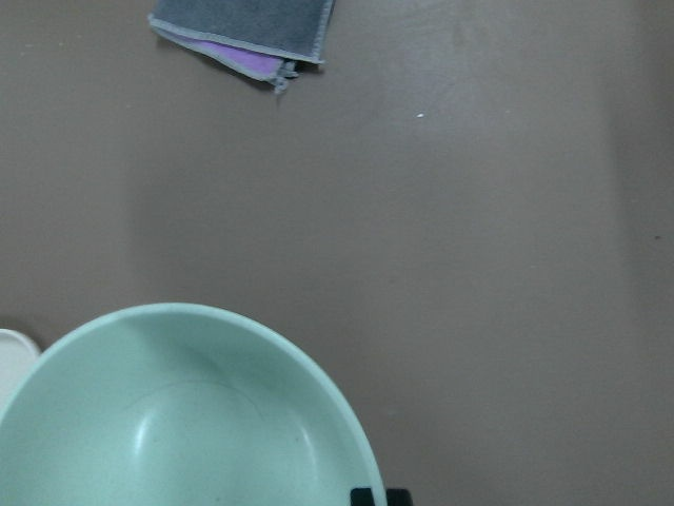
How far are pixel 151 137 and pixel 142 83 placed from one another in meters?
0.044

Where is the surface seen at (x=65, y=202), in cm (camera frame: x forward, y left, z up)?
(38.2, 21.4, 3.8)

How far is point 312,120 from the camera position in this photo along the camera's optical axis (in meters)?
0.366

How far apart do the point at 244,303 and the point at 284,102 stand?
0.154m

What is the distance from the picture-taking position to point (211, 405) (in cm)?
21.0

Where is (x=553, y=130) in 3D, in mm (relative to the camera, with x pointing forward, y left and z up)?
(348, -154, 87)

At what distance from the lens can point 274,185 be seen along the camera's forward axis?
0.366 m

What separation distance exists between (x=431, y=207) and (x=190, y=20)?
9.19 inches

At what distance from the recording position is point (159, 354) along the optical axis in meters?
0.202

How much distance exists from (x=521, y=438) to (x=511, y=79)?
0.834ft

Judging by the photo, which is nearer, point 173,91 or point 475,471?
point 475,471

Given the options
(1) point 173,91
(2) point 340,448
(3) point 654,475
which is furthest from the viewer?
(1) point 173,91

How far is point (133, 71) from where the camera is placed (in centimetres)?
38.4

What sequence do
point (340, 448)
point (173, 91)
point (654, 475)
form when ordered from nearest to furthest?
point (340, 448) < point (654, 475) < point (173, 91)

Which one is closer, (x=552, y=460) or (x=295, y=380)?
(x=295, y=380)

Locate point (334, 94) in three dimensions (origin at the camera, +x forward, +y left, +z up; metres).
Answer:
(0.366, 0.003, 0.118)

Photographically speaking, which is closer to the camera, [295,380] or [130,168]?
[295,380]

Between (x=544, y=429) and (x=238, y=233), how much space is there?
259mm

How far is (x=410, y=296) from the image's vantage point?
0.350m

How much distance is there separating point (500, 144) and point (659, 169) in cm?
10.9

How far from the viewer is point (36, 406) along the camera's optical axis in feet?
0.612

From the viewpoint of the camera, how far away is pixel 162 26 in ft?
1.226

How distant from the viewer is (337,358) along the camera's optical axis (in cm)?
35.3
